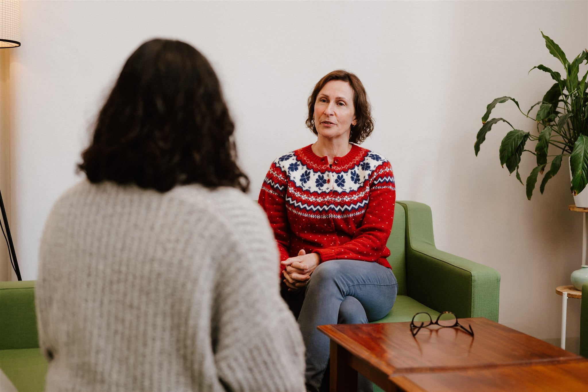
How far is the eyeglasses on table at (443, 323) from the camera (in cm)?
148.1
